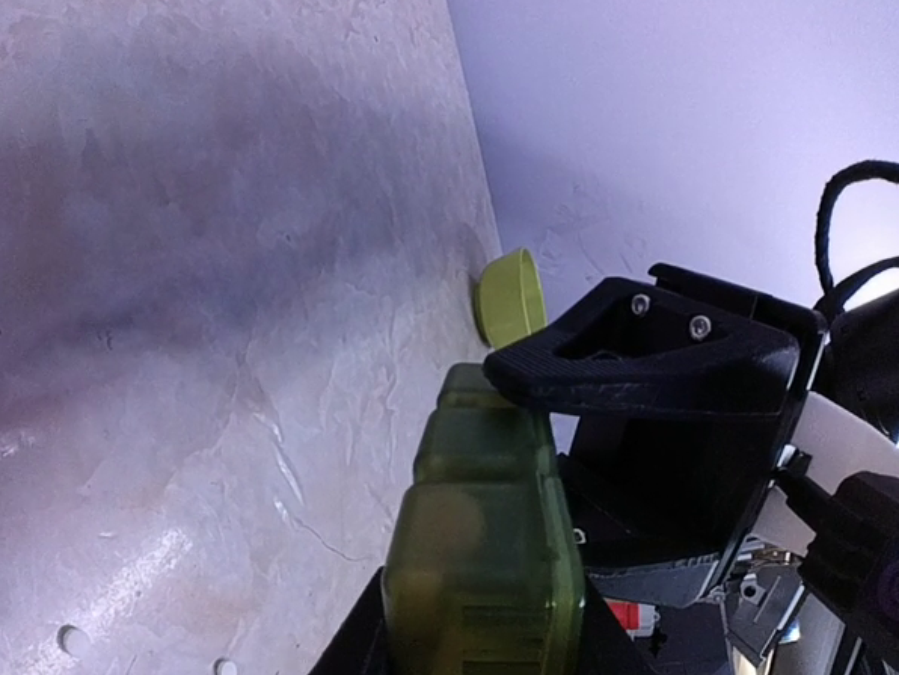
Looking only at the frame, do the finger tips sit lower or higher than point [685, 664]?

Higher

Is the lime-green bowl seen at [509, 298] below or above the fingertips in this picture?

Above

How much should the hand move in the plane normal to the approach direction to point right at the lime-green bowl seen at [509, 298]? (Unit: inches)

Right by 1.3 inches; down by 3.9 inches

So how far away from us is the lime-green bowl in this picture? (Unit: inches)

18.5 inches

